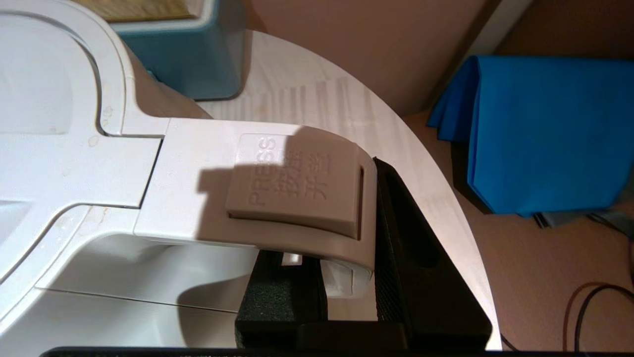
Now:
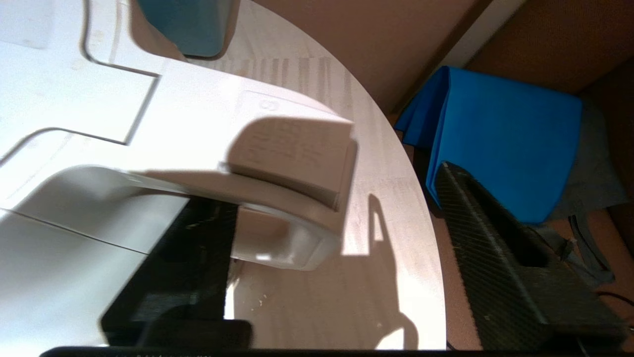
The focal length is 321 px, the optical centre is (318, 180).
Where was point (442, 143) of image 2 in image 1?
[479, 138]
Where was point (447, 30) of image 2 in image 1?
[469, 17]
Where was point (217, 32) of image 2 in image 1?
[233, 74]
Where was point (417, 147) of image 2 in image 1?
[454, 141]
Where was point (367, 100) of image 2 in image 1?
[390, 115]
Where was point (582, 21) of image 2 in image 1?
out of view
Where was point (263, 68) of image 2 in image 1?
[281, 100]
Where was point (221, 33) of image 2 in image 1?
[236, 74]
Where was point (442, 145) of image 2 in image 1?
[480, 140]
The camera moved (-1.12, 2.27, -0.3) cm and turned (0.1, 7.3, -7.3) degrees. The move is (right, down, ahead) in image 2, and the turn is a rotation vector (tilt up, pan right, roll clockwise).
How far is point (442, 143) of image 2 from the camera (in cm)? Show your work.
Same point in image 1: (479, 138)
Lens distortion: small
With the camera's turn undone = (479, 138) rotated by (-0.1, -7.3, 7.3) degrees = (434, 158)
Disparity in y = 158 - 143 = 15 px
Pixels from centre = 158 - 180 = -22 px
Depth = (focal length * move down - pixels from centre * move ahead) / disparity = (321 * 2.27 - (-22) * (-0.3)) / 15 = (728.67 - 6.6) / 15 = 722.07 / 15 = 48.1 cm
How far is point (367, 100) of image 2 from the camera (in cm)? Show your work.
Same point in image 1: (390, 115)
Lens distortion: small
With the camera's turn undone = (390, 115) rotated by (-0.1, -7.3, 7.3) degrees = (356, 124)
Disparity in y = 124 - 100 = 24 px
Pixels from centre = 124 - 180 = -56 px
Depth = (focal length * move down - pixels from centre * move ahead) / disparity = (321 * 2.27 - (-56) * (-0.3)) / 24 = (728.67 - 16.8) / 24 = 711.87 / 24 = 29.7 cm
